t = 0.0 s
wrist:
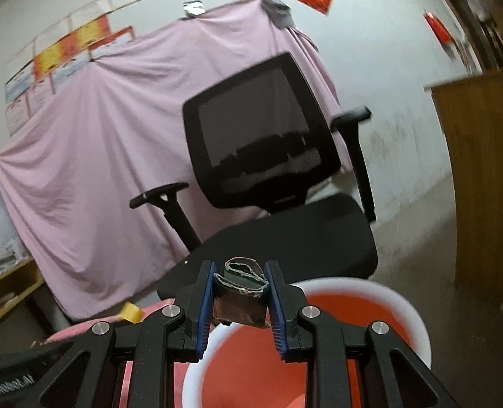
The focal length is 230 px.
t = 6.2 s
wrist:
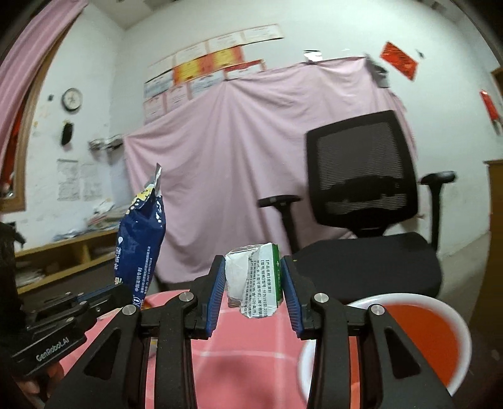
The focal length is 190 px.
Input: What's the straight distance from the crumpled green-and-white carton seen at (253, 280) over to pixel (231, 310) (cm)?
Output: 26.3
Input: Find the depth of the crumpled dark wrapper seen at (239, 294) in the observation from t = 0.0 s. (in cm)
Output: 9.5
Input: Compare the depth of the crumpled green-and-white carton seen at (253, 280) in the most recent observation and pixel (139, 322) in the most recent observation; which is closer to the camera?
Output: pixel (139, 322) in the most recent observation
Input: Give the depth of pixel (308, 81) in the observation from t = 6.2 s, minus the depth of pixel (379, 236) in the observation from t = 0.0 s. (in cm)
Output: -26.9
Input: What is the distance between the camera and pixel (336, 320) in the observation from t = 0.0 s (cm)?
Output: 7.2
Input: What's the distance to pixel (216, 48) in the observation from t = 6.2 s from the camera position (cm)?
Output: 106.2
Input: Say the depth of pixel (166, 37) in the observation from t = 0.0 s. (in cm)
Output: 92.0
